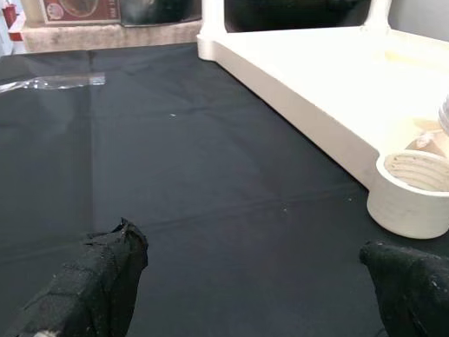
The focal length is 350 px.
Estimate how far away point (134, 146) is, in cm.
34.7
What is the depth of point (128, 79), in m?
0.529
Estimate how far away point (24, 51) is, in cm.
91.6
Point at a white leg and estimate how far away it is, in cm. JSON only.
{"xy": [213, 27], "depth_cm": 60.1}
